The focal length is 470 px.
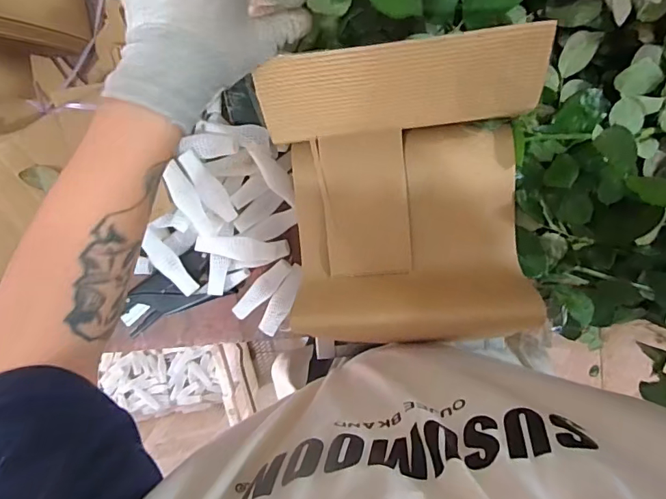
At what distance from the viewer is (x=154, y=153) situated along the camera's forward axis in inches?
11.43

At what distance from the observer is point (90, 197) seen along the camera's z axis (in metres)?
0.292

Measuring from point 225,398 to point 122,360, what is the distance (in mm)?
592

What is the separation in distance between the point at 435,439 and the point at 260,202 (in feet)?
1.159

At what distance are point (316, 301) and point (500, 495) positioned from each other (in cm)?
26.1

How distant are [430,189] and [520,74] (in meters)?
0.140

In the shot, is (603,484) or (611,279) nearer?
(603,484)

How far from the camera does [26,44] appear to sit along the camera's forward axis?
20.87 inches

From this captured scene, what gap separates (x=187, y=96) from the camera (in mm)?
288

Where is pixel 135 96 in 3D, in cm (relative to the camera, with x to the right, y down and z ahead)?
(-11.9, -9.2, 28.3)

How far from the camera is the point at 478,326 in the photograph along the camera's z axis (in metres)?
0.424

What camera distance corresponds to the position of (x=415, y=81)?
34.5 centimetres

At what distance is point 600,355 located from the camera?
1.450 metres

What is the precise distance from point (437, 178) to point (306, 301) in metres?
0.176

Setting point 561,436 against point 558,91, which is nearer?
point 561,436

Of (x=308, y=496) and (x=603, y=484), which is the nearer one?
(x=603, y=484)

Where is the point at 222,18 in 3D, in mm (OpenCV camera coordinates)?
(-69, -145, 294)

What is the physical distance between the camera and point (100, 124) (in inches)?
11.40

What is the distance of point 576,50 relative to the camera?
0.472m

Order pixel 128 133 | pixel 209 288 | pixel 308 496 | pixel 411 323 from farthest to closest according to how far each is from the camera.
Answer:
pixel 209 288 > pixel 411 323 > pixel 128 133 > pixel 308 496

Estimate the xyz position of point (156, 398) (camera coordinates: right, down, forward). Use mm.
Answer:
(-583, 495, 1553)

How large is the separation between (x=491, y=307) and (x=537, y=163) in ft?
0.482

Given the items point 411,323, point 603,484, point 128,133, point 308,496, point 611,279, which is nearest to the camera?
point 603,484
